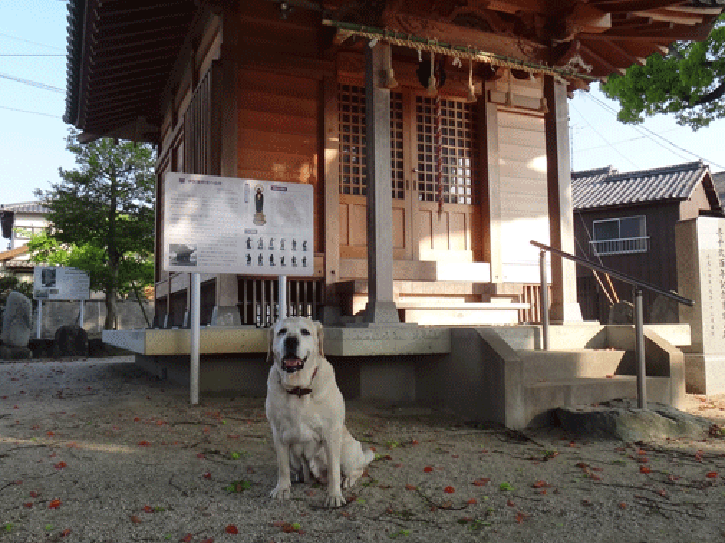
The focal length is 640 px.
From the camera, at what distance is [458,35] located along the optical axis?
6964mm

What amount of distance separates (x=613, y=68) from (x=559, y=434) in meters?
5.85

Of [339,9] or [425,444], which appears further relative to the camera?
[339,9]

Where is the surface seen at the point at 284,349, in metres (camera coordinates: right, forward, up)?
(-0.42, 3.42, -0.42)

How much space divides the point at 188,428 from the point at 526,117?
6.21 metres

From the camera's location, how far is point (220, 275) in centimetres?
678

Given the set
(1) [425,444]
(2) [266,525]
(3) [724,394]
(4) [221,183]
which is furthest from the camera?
(3) [724,394]

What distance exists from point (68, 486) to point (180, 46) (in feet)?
22.1

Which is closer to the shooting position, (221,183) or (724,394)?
(221,183)

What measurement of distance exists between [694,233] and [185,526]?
702 cm

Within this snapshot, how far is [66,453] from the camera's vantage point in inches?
175

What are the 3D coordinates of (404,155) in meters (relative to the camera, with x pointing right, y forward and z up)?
(0.53, 8.10, 1.47)

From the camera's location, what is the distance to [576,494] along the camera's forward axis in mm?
3727

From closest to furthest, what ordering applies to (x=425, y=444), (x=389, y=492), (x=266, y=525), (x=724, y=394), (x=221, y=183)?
(x=266, y=525)
(x=389, y=492)
(x=425, y=444)
(x=221, y=183)
(x=724, y=394)

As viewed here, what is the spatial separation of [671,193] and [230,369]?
21628 millimetres

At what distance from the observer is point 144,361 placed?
9593mm

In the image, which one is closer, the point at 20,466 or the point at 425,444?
the point at 20,466

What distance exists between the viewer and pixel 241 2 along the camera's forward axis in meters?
7.16

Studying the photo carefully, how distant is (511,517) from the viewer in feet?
10.9

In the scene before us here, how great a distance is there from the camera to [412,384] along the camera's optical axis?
21.3 feet

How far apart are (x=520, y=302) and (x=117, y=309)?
19.3m

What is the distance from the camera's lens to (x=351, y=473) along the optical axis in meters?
3.76

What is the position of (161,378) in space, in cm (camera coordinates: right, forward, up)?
(-256, 813, -136)
